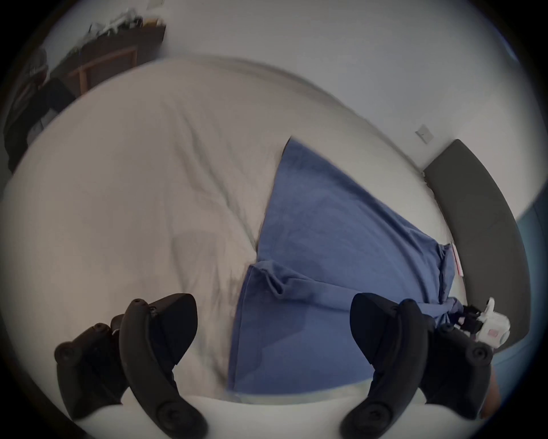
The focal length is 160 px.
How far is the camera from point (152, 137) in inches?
7.20

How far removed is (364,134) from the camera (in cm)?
57.4

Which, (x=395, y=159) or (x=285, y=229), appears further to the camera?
(x=395, y=159)

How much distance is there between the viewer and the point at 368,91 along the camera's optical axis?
2.244 feet

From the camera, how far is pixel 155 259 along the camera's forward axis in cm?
12.4

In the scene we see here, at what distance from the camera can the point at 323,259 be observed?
19.3 cm

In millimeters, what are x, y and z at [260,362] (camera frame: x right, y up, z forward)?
(-13, -132, 113)

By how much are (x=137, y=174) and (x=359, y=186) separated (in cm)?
36.9

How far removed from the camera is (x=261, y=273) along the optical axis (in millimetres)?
155

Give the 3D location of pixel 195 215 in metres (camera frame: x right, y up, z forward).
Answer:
(-0.084, 0.005, 0.159)

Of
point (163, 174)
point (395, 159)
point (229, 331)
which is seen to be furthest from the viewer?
point (395, 159)

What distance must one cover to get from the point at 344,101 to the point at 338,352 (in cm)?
118.2

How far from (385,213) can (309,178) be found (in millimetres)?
190

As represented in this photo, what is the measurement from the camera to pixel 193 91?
0.285 metres

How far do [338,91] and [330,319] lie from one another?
1138 millimetres

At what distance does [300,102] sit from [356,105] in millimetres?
636

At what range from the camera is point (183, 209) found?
6.20 inches

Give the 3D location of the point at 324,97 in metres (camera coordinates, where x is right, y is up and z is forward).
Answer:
(0.265, 0.650, 0.669)

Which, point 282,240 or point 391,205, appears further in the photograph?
point 391,205

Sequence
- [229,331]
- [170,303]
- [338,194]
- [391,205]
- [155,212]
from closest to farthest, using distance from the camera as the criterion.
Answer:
[170,303] → [229,331] → [155,212] → [338,194] → [391,205]

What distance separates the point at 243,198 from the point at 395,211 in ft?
1.254

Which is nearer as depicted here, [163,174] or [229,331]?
[229,331]

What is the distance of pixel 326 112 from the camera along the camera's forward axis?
0.517 meters
